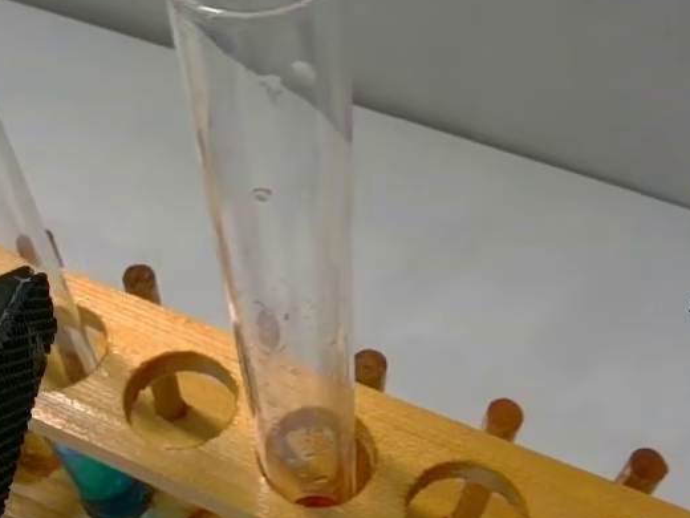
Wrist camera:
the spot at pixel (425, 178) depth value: 34.4cm.
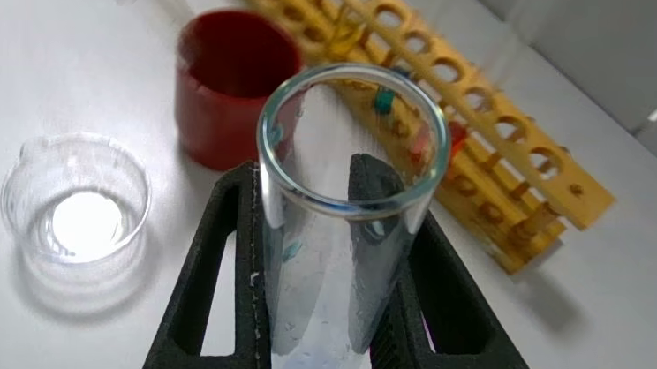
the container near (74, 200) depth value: 37.3cm.
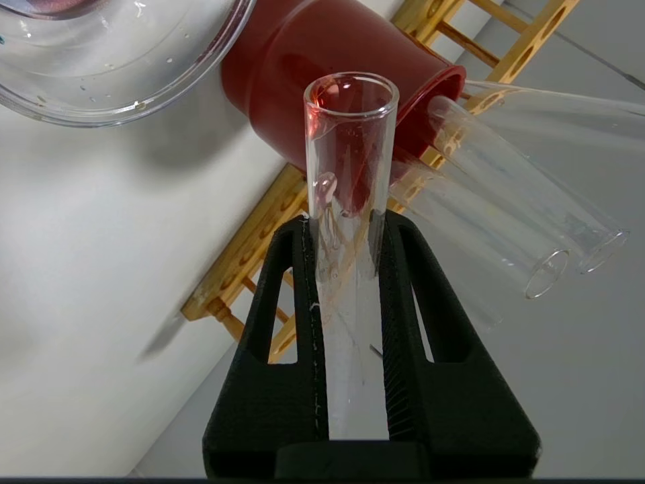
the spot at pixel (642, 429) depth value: 44.9cm.
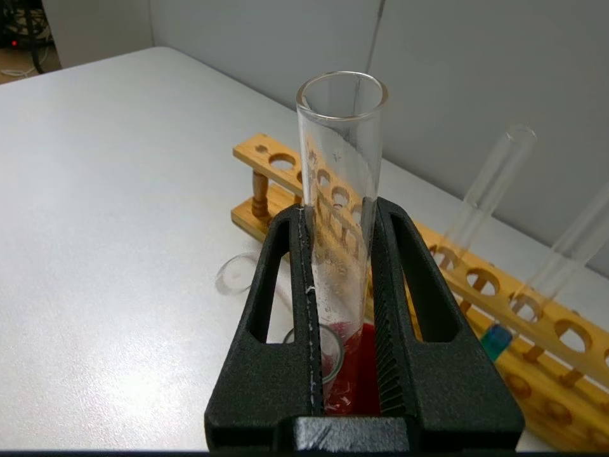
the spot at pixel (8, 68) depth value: 211.5cm.
